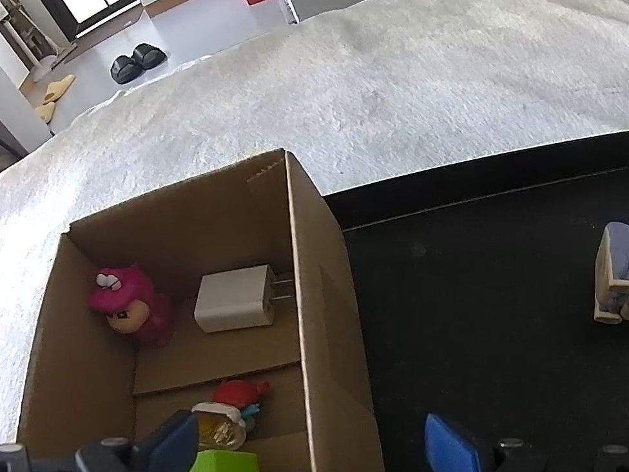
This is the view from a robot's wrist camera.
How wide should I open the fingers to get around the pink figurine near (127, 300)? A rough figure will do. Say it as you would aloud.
Four centimetres.
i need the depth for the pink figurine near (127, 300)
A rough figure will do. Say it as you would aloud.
Twenty-seven centimetres.
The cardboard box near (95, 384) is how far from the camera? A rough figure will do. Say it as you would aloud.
Twenty-six centimetres.
